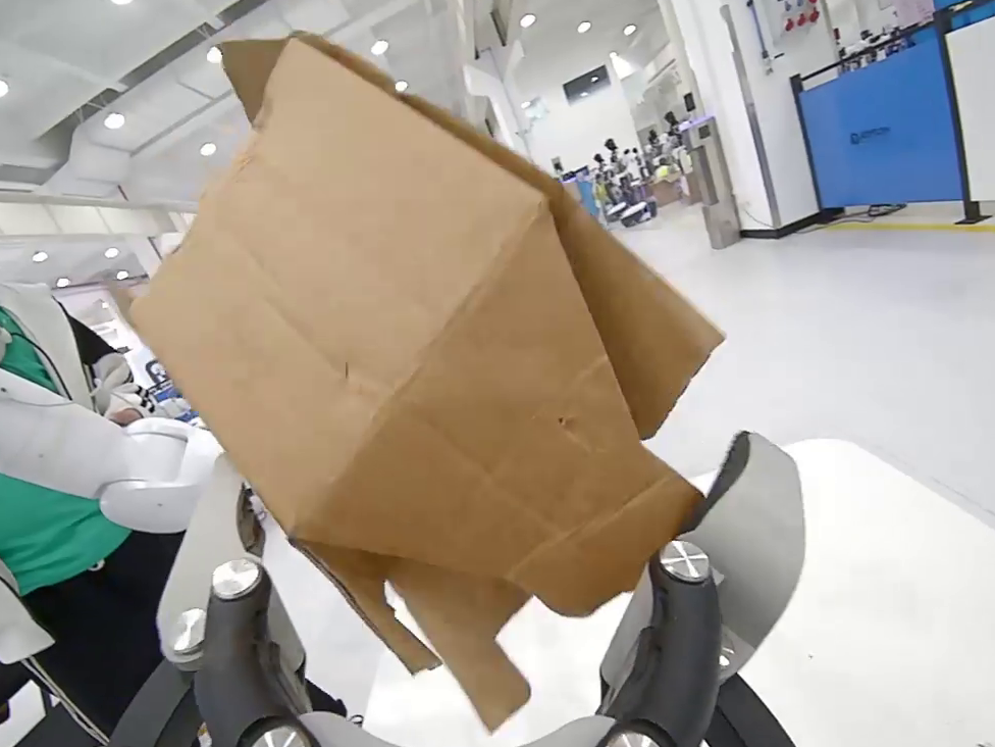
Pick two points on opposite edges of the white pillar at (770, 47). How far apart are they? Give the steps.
Actual size ≈ 101.6 cm
Edge pixels: (693, 72), (829, 29)
Size in the image = √((829 - 693)² + (72 - 29)²) = 143 px
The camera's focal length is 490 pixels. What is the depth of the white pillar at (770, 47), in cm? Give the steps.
Distance = focal length × actual size / size in the image = 490 × 101.6 / 143 = 348.1 cm
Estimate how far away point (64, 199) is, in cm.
459.4
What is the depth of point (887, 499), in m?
0.44
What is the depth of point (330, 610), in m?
1.97
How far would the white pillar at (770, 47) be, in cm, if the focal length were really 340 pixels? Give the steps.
Distance = focal length × actual size / size in the image = 340 × 101.6 / 143 = 241.6 cm
